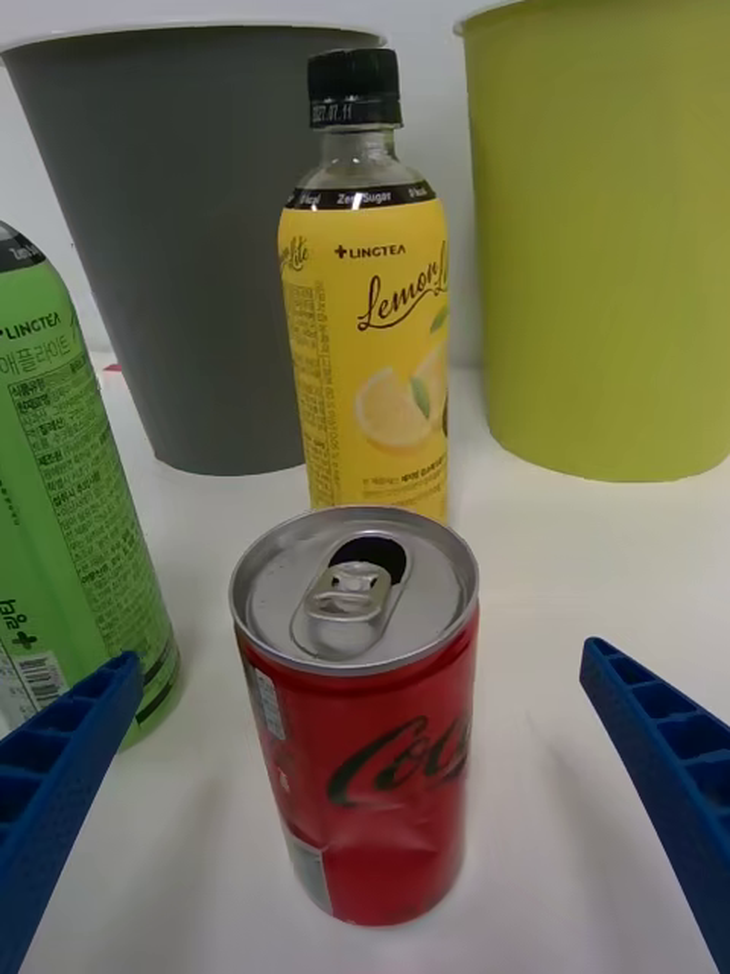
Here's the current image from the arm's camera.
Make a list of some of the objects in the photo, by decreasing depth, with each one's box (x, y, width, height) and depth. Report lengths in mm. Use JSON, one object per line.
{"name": "gray bin", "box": [3, 26, 374, 449], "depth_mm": 276}
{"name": "yellow-green bin", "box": [461, 0, 269, 481], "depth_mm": 256}
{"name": "yellow bottle", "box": [278, 49, 171, 471], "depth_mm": 195}
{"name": "green bottle", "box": [0, 222, 179, 521], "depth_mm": 177}
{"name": "red soda can", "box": [230, 507, 248, 418], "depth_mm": 114}

